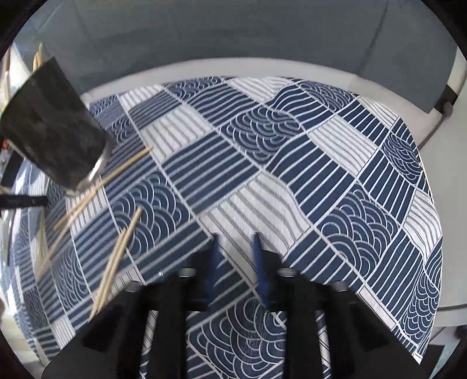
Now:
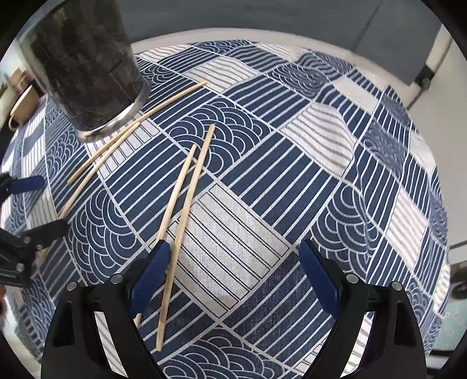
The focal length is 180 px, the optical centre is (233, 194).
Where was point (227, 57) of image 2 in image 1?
[187, 106]
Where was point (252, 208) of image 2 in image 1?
hidden
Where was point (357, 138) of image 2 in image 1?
[312, 222]
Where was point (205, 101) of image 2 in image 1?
[145, 172]
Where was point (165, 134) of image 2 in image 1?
[110, 209]
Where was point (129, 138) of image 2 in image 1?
[89, 204]
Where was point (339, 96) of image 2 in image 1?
[309, 154]
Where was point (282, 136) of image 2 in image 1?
[199, 227]
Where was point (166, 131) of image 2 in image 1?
[111, 206]
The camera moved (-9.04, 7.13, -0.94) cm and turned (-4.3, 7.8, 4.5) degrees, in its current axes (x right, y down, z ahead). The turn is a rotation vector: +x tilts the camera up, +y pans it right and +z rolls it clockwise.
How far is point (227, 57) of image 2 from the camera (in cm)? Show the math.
In image 1: (187, 106)
Lens distortion: too large to triangulate
Depth by eye ≈ 20.6 cm
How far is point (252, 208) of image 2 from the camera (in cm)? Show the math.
In image 1: hidden, so can't triangulate
Depth by eye ≈ 12.9 cm
